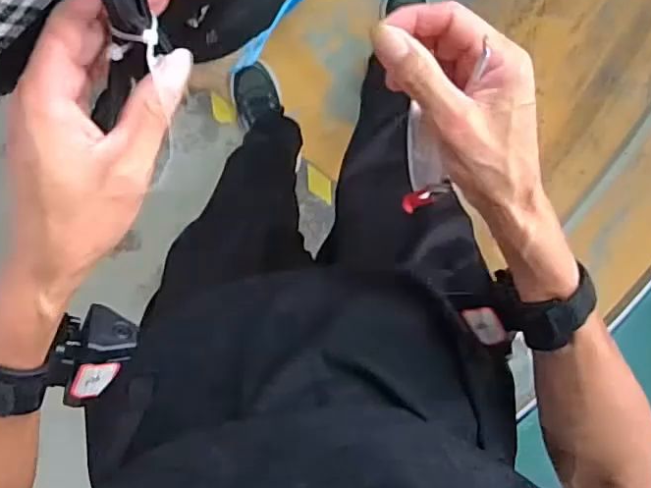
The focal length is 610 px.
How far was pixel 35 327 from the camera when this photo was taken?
0.263m

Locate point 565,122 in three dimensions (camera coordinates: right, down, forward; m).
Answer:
(0.606, -0.264, 1.397)

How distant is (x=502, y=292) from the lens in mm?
399

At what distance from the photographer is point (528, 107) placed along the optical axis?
0.314 meters

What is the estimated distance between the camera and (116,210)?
0.247 meters

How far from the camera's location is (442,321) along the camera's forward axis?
0.447 metres

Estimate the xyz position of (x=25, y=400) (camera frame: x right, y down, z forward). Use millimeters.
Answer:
(-151, 90, 285)

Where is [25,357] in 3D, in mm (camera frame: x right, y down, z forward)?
(-144, 63, 272)

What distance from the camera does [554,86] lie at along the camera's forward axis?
1348mm

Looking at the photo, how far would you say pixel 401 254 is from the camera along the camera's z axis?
51.7cm

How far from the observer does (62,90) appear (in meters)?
0.234

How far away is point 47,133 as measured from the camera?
0.230 m
